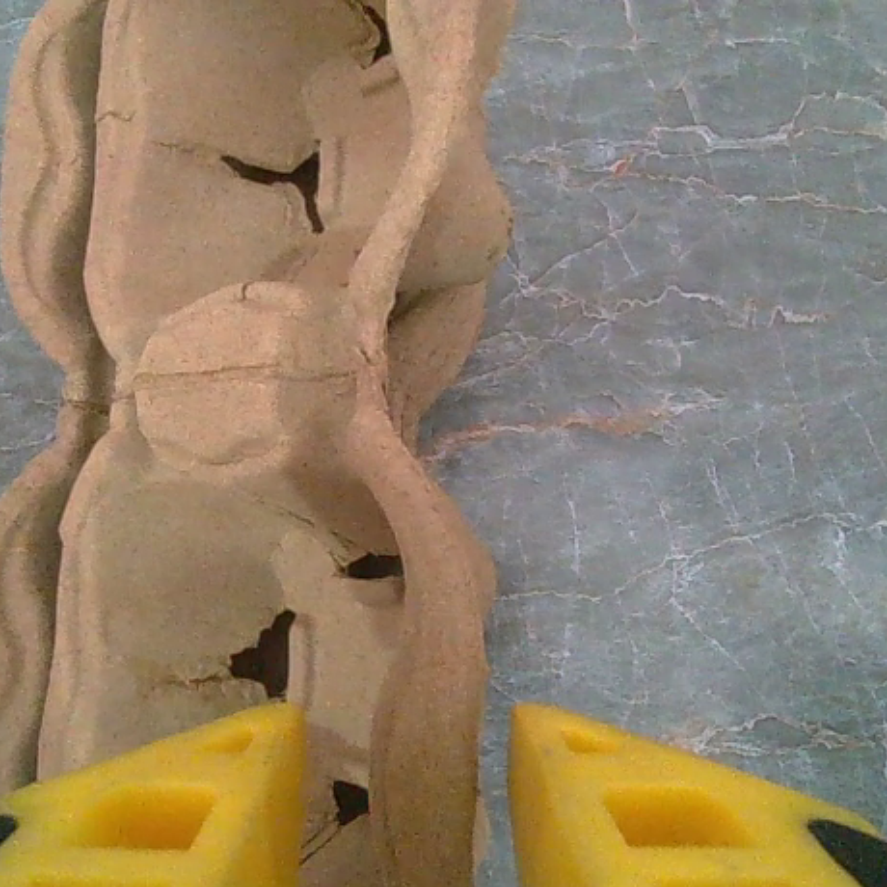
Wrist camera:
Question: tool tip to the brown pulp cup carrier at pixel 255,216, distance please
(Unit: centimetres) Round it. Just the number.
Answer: 13

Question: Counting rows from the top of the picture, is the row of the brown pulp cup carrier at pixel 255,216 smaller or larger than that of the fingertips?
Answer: smaller

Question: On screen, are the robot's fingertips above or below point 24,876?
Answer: above

